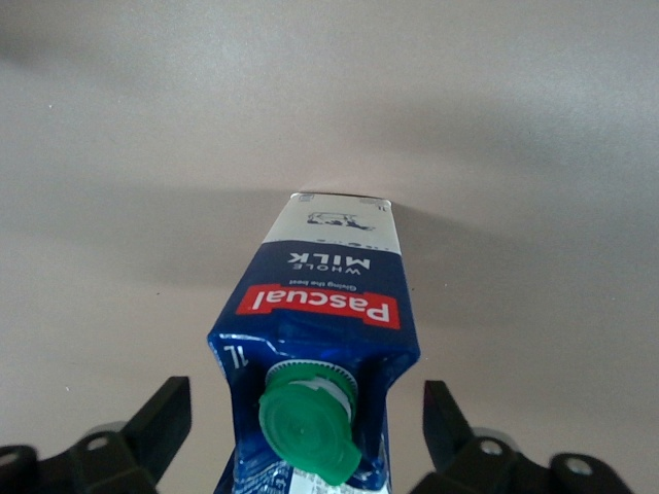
In the hand cam, gripper up or down to aim squarely at the green cap near column 307, row 401? Reply in plain English.
=> Up, in the image.
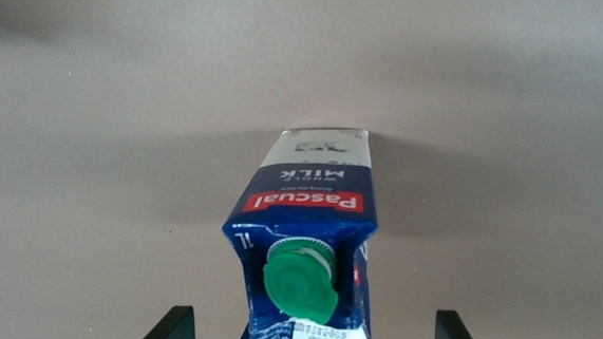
In the hand cam, gripper up or down to aim squarely at the green cap near column 299, row 272? Reply in plain English.
=> Up, in the image.
